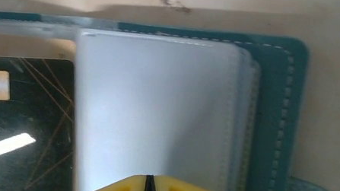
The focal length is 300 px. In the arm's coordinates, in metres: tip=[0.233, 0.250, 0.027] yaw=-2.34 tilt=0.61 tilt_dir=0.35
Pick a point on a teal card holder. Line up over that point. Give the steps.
Teal card holder: at (279, 120)
Spot straight below the gripper: (177, 165)
Gap right in the picture ~ 0.033 m
Gap up in the picture ~ 0.025 m
Picture right, in the arm's axes = (cos(yaw), sin(yaw)) = (cos(-2.34), sin(-2.34)) = (-0.696, -0.718)
Picture up, in the arm's axes = (-sin(yaw), cos(yaw)) = (0.718, -0.696)
Move = gap right * picture right + gap up * picture up = 0.033 * (-0.696, -0.718) + 0.025 * (0.718, -0.696) = (-0.005, -0.041) m
Goal = tip + move = (0.233, 0.250) + (-0.005, -0.041) = (0.228, 0.209) m
Distance to move = sqrt((-0.005)**2 + (-0.041)**2) = 0.041 m
Lined up to begin with (within 0.02 m)? 0.041 >= 0.02, so no
